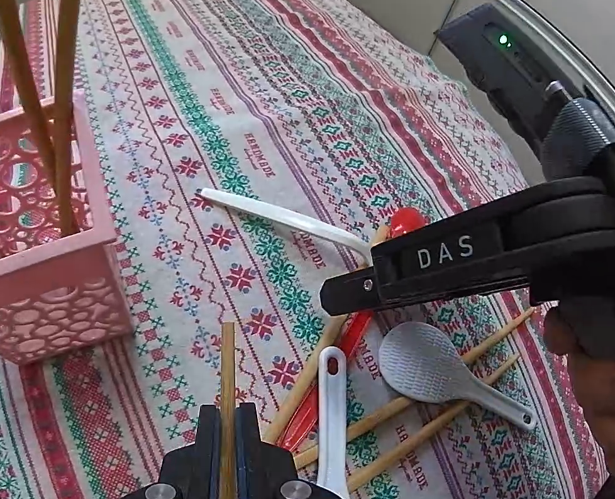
### Is the spot at pixel (165, 133) at less than 10 centimeters from the camera? Yes or no?
no

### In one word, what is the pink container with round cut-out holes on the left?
Basket

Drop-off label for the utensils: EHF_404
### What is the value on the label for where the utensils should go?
EHF_404

### Depth to the spot at pixel (466, 32), please. Answer in centimetres. Roughly is fine.
12

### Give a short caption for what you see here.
Wooden chopsticks and plastic utensils lie on a patterned cloth beneath a gripper.

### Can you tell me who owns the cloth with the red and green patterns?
I can't tell who owns the cloth from this photo.

